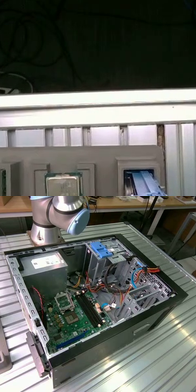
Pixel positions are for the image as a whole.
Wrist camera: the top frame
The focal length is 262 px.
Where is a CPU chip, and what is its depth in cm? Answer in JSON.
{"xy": [64, 191], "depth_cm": 25.6}
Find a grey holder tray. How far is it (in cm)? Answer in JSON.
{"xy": [98, 159], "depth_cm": 26.9}
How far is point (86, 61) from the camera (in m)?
1.093
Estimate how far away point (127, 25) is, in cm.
109.8
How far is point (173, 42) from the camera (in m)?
1.108
